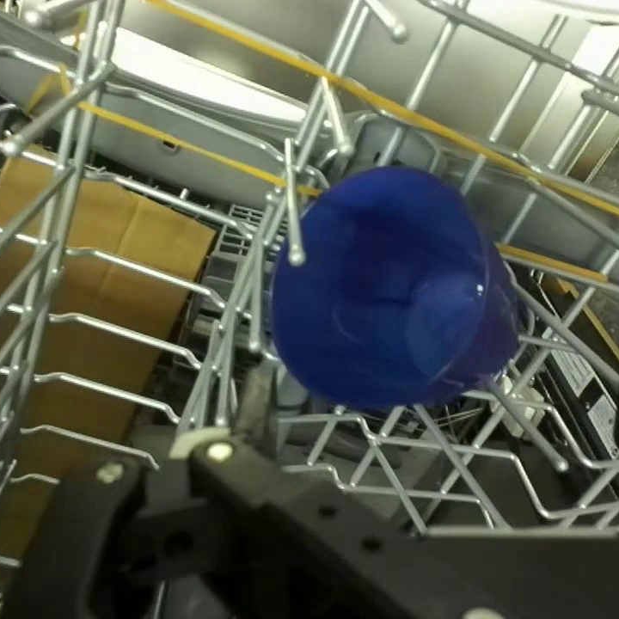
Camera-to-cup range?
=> about 22.0 centimetres
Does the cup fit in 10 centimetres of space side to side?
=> yes
